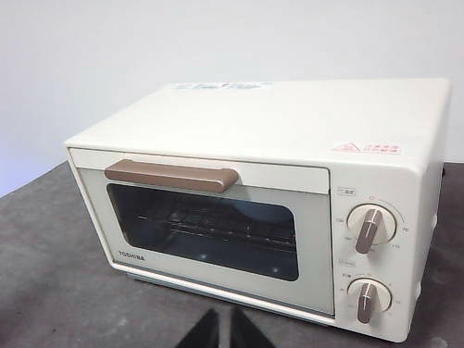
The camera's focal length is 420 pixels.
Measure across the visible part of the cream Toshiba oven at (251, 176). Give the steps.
Real size ≈ 26.8 cm
Edges: (239, 303), (261, 83)
Size in the image = √((261 − 239)² + (303 − 83)²) = 221 px
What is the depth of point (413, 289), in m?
0.354
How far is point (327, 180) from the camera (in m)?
0.322
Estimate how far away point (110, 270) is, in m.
0.585
